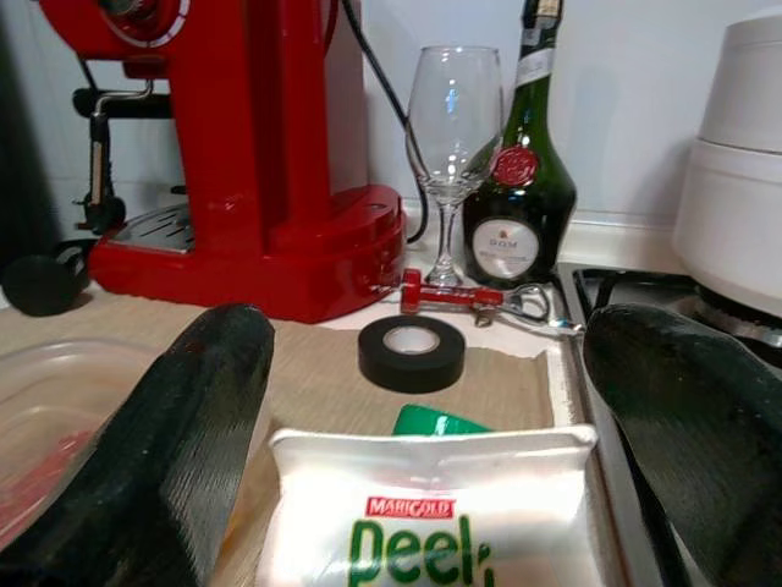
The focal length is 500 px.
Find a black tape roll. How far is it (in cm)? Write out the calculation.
Pixel: (408, 354)
Endpoints: (358, 354), (463, 354)
Size in pixels = 463 - 358 = 105 px
Real size ≈ 6.7 cm
Distance from the camera = focal length · real size / size in pixels = 500 · 6.7 / 105 = 31.9 cm
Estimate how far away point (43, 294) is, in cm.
38.1
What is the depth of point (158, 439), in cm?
5.9
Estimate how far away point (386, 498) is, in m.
0.154
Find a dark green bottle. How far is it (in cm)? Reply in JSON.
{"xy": [517, 214], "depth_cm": 40.9}
